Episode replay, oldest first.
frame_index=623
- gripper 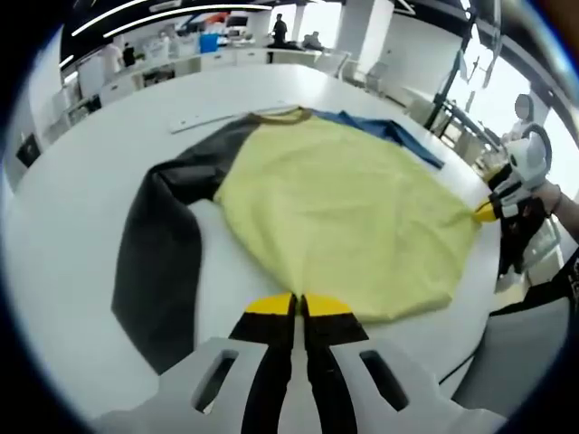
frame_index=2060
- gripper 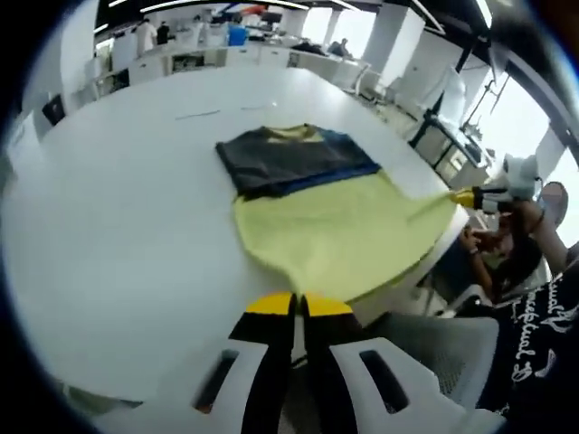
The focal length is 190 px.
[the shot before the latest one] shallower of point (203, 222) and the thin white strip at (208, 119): point (203, 222)
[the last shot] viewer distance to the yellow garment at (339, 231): 28.6 cm
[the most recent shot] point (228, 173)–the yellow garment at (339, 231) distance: 20.9 cm
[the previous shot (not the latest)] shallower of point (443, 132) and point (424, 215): point (424, 215)
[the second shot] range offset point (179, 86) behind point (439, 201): 24.6 cm
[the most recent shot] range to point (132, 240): 20.2 cm
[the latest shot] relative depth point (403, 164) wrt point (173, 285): 30.0 cm
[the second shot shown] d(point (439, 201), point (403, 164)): 24.6 cm
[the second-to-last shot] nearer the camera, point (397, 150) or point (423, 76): point (397, 150)
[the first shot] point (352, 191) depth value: 23.9 cm
